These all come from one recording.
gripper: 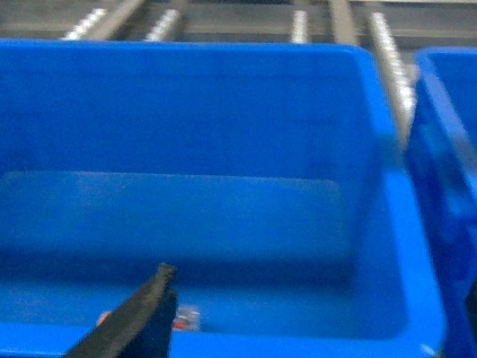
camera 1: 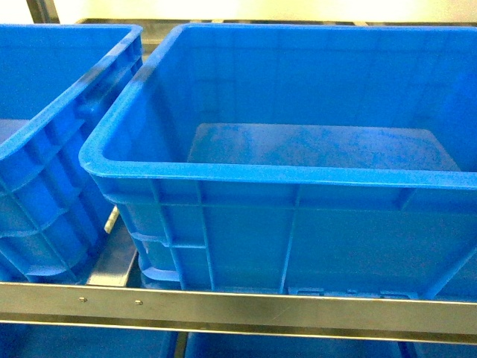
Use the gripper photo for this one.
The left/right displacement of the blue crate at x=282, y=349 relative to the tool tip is eight millimetres left.
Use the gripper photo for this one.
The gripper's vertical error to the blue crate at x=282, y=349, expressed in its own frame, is seventy-nine millimetres down.
